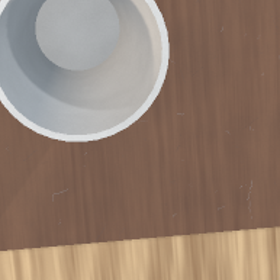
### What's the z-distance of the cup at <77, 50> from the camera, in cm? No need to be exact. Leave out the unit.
37

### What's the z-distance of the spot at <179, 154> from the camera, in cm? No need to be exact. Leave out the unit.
40

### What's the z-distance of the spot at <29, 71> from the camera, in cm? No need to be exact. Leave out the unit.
33

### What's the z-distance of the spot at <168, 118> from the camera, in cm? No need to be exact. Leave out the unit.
40

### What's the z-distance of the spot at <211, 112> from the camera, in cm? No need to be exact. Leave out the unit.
40

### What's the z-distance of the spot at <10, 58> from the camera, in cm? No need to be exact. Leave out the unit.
30

